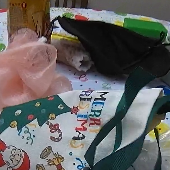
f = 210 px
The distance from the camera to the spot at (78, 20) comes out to 13.5 inches.
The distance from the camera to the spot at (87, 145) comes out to 5.3 inches.
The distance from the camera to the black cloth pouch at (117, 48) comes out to 13.2 inches.
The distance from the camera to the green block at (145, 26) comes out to 18.9 inches.
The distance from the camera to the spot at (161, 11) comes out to 50.4 inches.
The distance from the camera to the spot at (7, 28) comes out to 11.5 inches.
